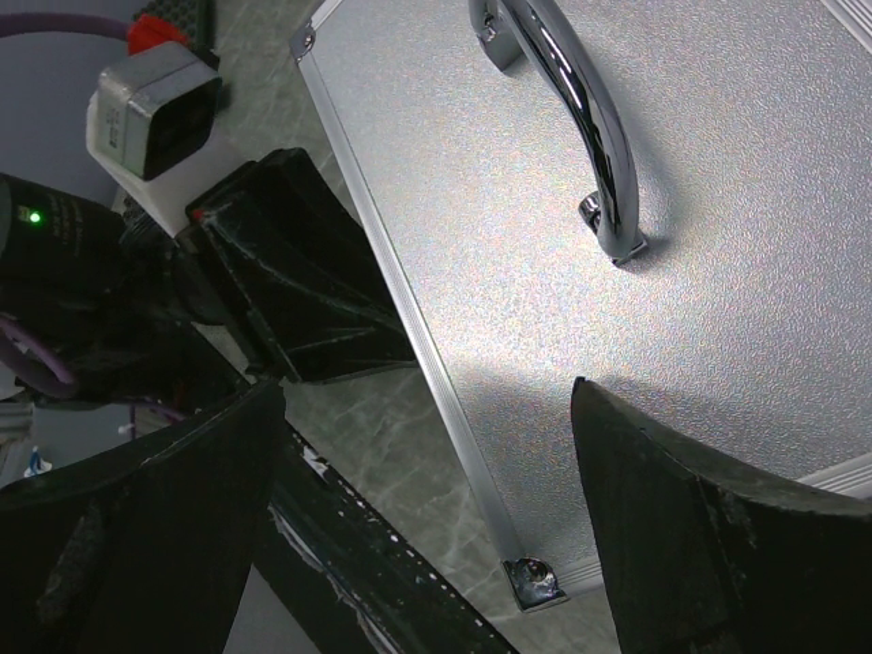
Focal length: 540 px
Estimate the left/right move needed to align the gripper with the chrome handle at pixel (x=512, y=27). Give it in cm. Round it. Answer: right 2 centimetres
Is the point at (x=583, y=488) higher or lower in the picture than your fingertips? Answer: lower
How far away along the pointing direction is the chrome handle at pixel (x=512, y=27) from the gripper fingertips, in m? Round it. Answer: around 0.06 metres
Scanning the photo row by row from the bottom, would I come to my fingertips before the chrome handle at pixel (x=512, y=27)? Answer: yes
